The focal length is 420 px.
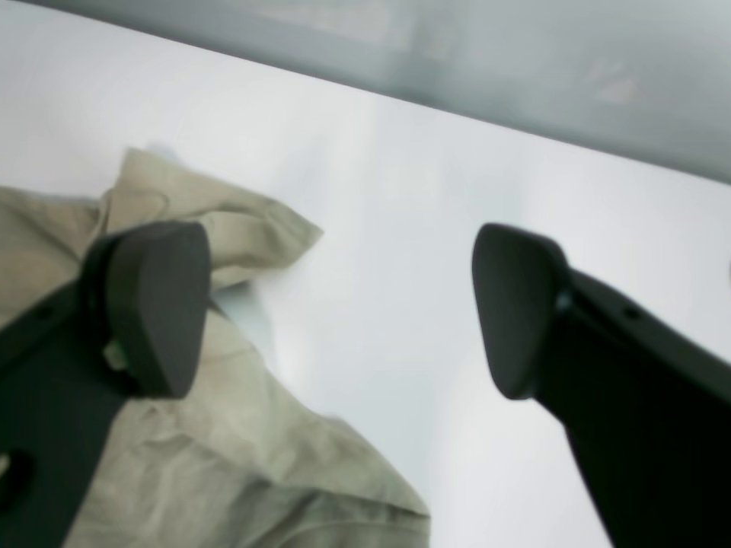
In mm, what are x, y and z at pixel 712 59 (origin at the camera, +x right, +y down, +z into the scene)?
(236, -146, 297)

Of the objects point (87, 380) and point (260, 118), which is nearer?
point (87, 380)

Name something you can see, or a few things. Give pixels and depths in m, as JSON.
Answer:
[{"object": "t-shirt", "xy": [215, 426], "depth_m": 0.231}]

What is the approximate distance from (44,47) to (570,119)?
441 millimetres

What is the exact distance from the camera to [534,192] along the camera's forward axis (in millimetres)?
313

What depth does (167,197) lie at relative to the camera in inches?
11.19

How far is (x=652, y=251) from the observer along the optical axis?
0.303 metres

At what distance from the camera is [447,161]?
31.7 centimetres

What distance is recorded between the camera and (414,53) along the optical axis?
332mm

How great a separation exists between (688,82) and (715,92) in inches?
0.85

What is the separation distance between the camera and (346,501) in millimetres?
226

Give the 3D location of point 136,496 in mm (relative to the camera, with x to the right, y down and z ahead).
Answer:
(-122, 119, 213)

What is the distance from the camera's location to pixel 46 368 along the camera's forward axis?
5.9cm

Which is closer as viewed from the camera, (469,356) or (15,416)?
(15,416)

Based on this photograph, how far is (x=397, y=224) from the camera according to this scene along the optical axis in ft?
0.960

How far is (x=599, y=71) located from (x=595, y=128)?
5.1 cm

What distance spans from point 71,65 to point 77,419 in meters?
0.376

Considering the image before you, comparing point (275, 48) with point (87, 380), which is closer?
point (87, 380)
